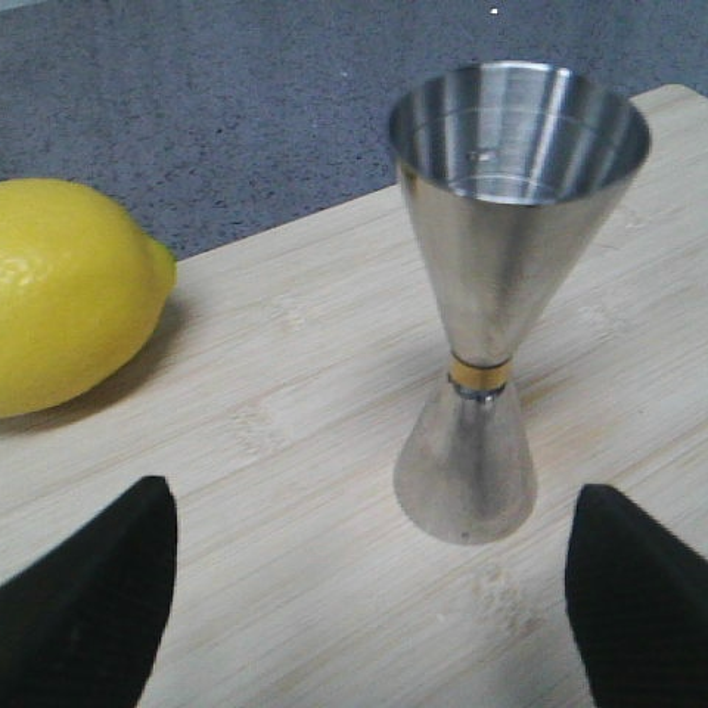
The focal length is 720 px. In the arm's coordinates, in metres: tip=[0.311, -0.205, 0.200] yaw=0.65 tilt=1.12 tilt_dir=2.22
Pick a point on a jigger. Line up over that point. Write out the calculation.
Jigger: at (516, 154)
Where the gripper would land: (367, 689)
Offset right in the image ~ 0.028 m
Offset up in the image ~ 0.069 m
Image right, in the arm's axes = (cos(yaw), sin(yaw)) = (cos(0.65), sin(0.65)) = (0.796, 0.605)
Image up, in the arm's axes = (-sin(yaw), cos(yaw)) = (-0.605, 0.796)
Move = offset right * image right + offset up * image up = 0.028 * (0.796, 0.605) + 0.069 * (-0.605, 0.796) = (-0.019, 0.072) m
Goal = tip + move = (0.311, -0.205) + (-0.019, 0.072) = (0.292, -0.133) m
Length of the move = sqrt((-0.019)**2 + 0.072**2) = 0.074 m
Lined up to begin with (within 0.02 m)? 0.074 >= 0.02, so no
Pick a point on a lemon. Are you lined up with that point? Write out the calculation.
Lemon: at (39, 286)
Where the gripper would land: (367, 689)
Offset right in the image ~ -0.089 m
Offset up in the image ~ 0.085 m
Image right, in the arm's axes = (cos(yaw), sin(yaw)) = (cos(0.65), sin(0.65)) = (0.796, 0.605)
Image up, in the arm's axes = (-sin(yaw), cos(yaw)) = (-0.605, 0.796)
Move = offset right * image right + offset up * image up = -0.089 * (0.796, 0.605) + 0.085 * (-0.605, 0.796) = (-0.122, 0.014) m
Goal = tip + move = (0.311, -0.205) + (-0.122, 0.014) = (0.189, -0.191) m
Length of the move = sqrt((-0.122)**2 + 0.014**2) = 0.123 m
Lined up (within 0.02 m)? 0.123 >= 0.02, so no
